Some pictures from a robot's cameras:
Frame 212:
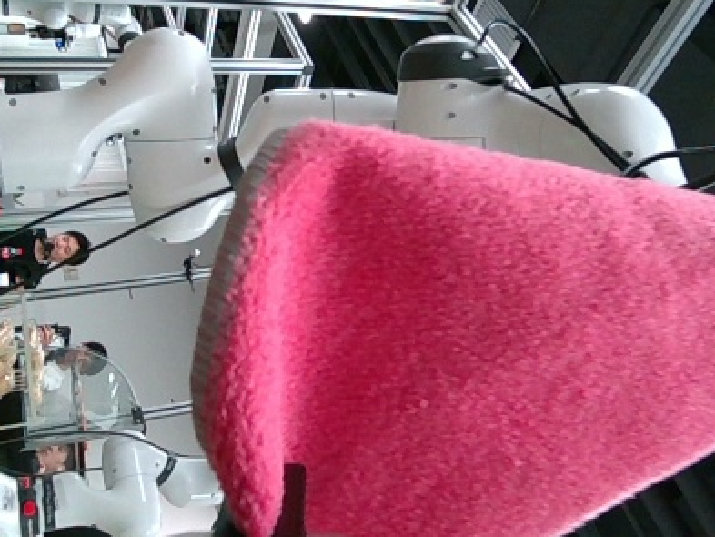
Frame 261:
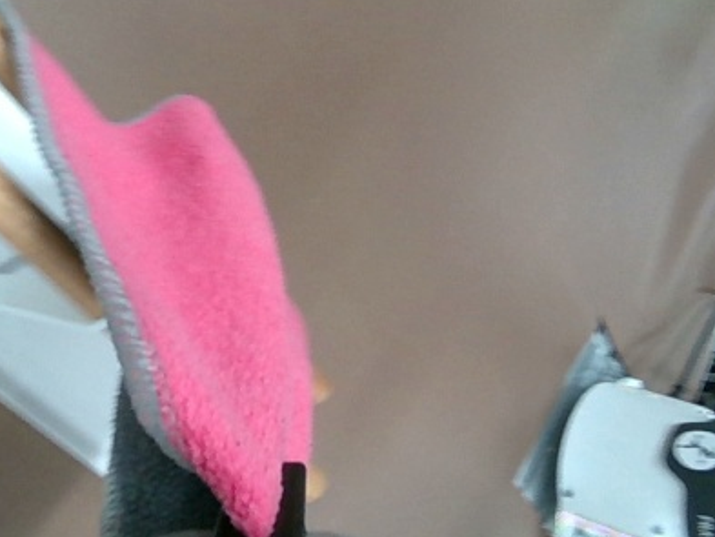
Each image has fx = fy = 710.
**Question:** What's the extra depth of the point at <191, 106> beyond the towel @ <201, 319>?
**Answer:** 0.053 m

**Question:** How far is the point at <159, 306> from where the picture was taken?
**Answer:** 0.142 m

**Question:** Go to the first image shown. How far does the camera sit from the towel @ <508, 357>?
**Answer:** 0.159 m

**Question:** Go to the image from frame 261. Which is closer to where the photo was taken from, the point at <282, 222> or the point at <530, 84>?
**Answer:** the point at <282, 222>

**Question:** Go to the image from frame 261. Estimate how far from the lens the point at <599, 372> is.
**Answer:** 0.725 m

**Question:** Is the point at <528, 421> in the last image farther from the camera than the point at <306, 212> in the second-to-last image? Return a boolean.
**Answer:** true

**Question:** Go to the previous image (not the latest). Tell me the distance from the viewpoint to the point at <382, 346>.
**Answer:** 0.155 m

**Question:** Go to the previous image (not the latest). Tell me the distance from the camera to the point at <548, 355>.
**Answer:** 0.161 m

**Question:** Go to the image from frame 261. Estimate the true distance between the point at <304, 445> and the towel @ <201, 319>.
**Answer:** 0.035 m

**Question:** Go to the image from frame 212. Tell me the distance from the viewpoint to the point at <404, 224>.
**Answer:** 0.152 m

